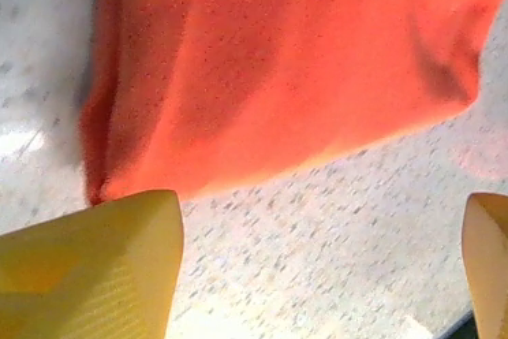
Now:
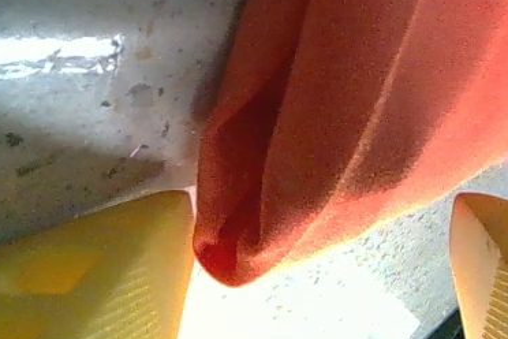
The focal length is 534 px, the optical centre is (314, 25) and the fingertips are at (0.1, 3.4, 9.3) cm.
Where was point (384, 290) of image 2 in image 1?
[341, 281]
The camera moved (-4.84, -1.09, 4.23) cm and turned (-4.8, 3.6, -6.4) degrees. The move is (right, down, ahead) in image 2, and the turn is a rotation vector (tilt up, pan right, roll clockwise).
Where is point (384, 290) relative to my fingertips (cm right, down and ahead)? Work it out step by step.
Match in image 1: (341, 281)
Lens distortion: small
Corrected for the turn = (341, 281) rotated by (4.8, -3.6, 6.4) degrees = (282, 228)
Parallax in x = 282 - 384 = -102 px
Pixels from centre = 282 - 314 = -32 px
Depth = (focal length * move right - pixels from centre * move ahead) / parallax = (534 * (-4.84) - (-32) * 4.23) / (-102) = (-2584.56 - (-135.36)) / (-102) = -2449.2 / (-102) = 24.0 cm
Right of the camera ≈ 3.2 cm
Down from the camera ≈ 12.1 cm
From the fingertips = (right, down, depth) - fingertips = (3.2, 12.1, 24.0) - (0.1, 3.4, 9.3) = (3.1, 8.7, 14.7) cm
Between the fingers? no
